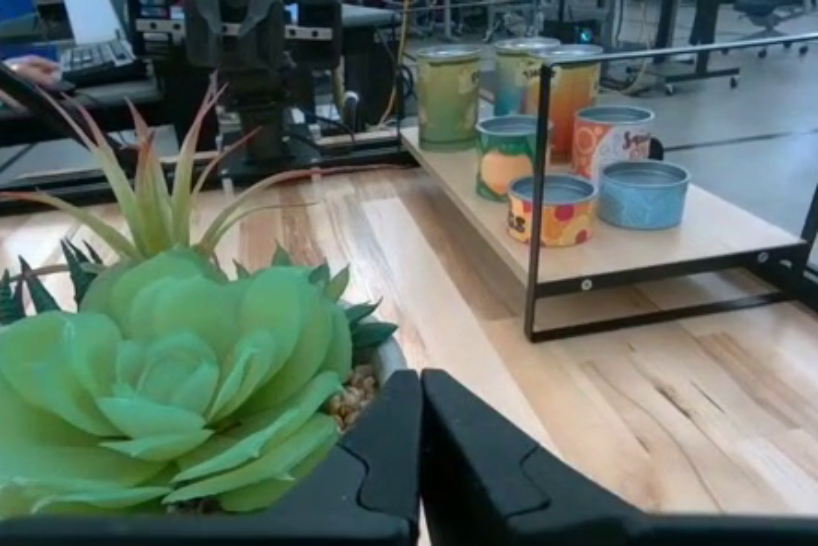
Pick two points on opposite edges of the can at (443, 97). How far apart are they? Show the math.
Real size: about 6.2 cm
Edges: (419, 97), (478, 97)
Size in pixels = 478 - 419 = 59 px
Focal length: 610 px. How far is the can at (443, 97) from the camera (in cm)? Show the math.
Depth = focal length * real size / size in pixels = 610 * 6.2 / 59 = 64.1 cm
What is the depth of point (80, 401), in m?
0.121
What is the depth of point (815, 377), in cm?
34.7
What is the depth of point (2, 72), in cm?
74.3
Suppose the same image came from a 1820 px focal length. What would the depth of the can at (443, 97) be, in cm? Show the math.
Depth = focal length * real size / size in pixels = 1820 * 6.2 / 59 = 191.3 cm
